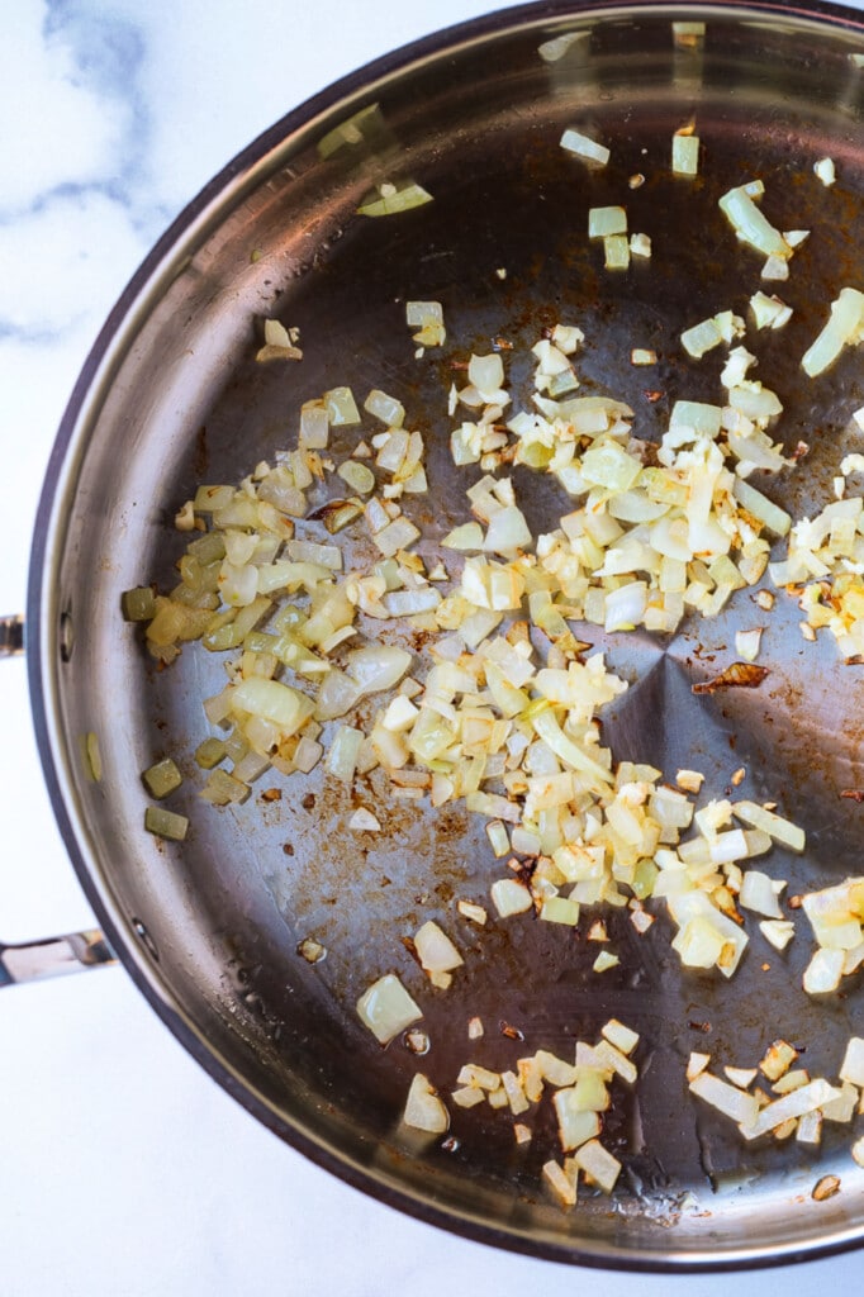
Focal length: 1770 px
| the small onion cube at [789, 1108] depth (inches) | 16.0 |
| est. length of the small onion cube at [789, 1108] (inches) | 0.9 |
